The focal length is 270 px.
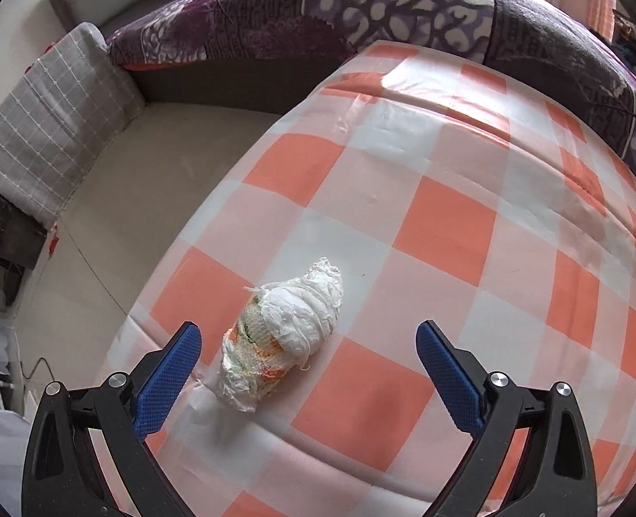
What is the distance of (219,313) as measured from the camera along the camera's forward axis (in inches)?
5.66

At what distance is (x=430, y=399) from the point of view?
114 mm

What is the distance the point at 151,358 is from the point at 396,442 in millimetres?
119

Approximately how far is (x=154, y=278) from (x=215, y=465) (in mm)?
128

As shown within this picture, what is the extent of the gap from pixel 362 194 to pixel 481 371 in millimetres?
121

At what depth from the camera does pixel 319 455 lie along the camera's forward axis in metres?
0.110

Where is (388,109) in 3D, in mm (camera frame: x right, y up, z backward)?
(57, 118, -183)

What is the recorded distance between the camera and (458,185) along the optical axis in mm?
153

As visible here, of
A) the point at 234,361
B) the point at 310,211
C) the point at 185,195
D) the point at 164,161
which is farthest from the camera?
the point at 164,161

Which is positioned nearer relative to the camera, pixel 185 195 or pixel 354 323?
pixel 354 323

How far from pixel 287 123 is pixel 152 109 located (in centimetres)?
94.5

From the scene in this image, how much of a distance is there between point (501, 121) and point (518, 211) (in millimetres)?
92

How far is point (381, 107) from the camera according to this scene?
0.185m

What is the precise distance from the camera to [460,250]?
0.458 ft

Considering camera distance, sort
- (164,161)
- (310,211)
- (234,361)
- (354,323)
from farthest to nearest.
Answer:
1. (164,161)
2. (310,211)
3. (354,323)
4. (234,361)

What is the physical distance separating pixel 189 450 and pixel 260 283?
115mm

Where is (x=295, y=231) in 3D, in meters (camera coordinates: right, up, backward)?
(-0.013, 0.016, -0.157)

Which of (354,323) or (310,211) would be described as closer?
(354,323)

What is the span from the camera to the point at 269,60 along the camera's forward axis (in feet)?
1.325

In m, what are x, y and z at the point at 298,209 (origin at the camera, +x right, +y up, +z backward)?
(-0.012, 0.030, -0.162)

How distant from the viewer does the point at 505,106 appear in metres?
0.177

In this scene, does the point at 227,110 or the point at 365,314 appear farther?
the point at 227,110

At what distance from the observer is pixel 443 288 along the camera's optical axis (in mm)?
134
